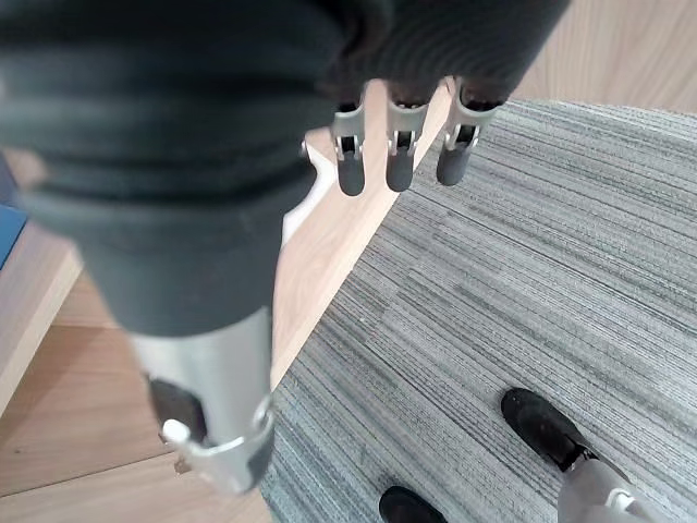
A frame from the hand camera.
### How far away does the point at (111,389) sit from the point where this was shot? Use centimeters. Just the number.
53.4

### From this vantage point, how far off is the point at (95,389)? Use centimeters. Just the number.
51.3

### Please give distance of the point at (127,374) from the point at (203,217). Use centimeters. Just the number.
64.3

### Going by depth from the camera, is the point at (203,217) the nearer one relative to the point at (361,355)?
Yep

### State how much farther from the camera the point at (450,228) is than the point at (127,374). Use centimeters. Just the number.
9.5

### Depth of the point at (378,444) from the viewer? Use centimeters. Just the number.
62.1

